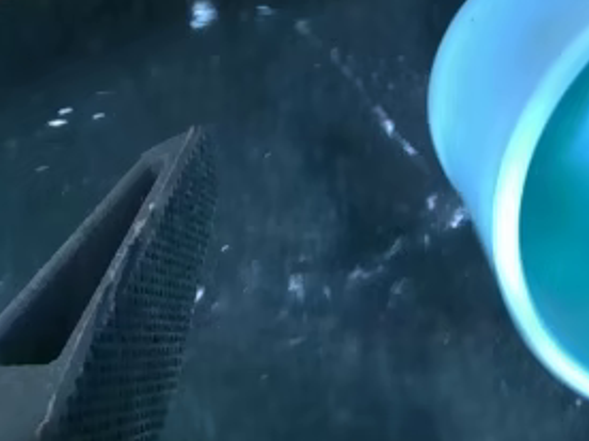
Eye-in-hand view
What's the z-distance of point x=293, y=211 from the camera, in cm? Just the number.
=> 19.8
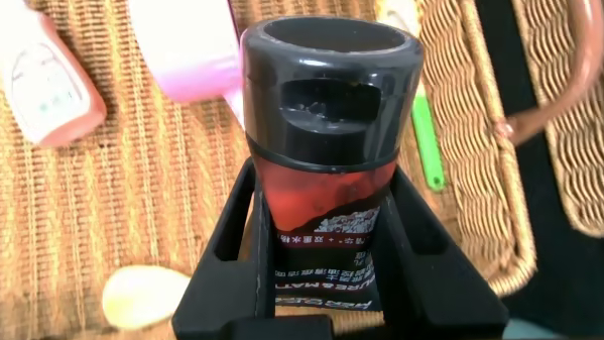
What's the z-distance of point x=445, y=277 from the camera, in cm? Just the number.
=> 7.4
